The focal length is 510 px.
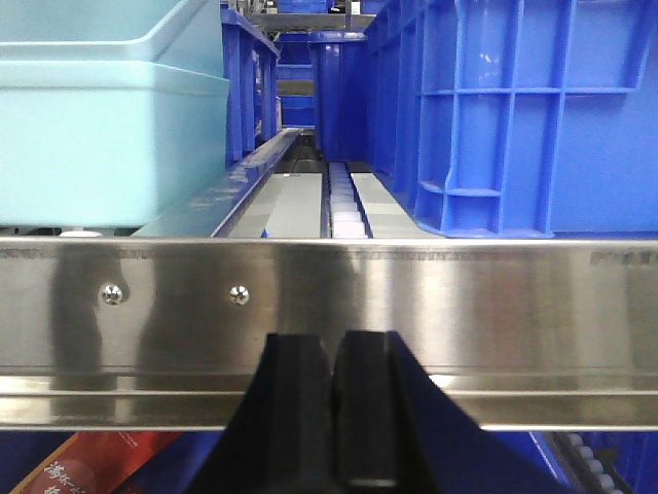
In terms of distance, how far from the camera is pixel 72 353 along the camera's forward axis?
231 mm

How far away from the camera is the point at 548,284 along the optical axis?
22.9 centimetres

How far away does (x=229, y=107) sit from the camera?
0.526 metres

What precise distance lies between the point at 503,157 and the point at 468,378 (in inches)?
4.68

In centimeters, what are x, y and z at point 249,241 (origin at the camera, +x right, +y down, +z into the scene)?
(-3.5, 0.5, 22.3)

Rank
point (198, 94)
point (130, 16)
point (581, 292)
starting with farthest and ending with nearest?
point (130, 16)
point (198, 94)
point (581, 292)

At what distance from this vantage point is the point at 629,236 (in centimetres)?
30.7

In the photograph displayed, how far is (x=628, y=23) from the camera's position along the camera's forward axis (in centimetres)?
26.2

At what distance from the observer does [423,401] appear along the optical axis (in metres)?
0.085

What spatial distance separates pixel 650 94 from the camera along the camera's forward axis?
0.274 m

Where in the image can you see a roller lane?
(345, 200)

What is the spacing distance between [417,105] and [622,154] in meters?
0.117

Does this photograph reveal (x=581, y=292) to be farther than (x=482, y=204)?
No

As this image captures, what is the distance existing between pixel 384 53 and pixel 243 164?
0.198 metres

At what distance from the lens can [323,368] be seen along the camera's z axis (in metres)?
0.097

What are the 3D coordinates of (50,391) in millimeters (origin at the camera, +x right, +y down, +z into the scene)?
(-127, 74, 235)

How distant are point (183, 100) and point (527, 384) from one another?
28.4 cm

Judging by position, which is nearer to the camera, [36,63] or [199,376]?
[199,376]
